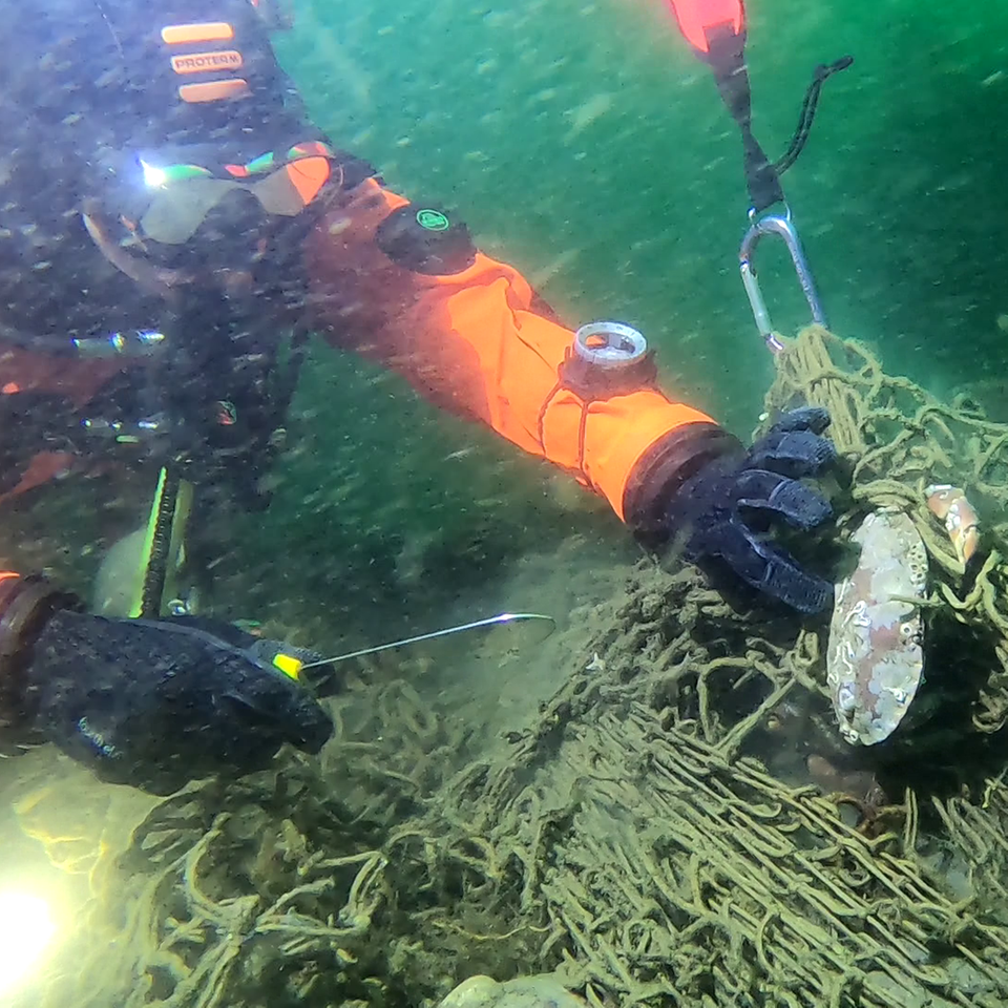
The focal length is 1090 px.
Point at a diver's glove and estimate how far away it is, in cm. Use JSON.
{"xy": [750, 503], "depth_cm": 60.9}
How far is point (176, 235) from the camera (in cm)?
75.3
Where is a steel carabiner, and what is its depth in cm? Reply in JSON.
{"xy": [799, 266], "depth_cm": 81.3}
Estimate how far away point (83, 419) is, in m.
0.84
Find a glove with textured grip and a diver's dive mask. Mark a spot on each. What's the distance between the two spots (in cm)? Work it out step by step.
Glove with textured grip: pixel (163, 699), depth ≈ 63.3 cm
Diver's dive mask: pixel (197, 204), depth ≈ 75.7 cm
Offset across the image ≈ 32.2 cm
Depth offset = 75.7 - 63.3 = 12.4 cm
Total distance = √(offset across the image² + depth offset²) = √(32.2² + 12.4²) = 34.5 cm
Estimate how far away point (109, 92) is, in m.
0.83
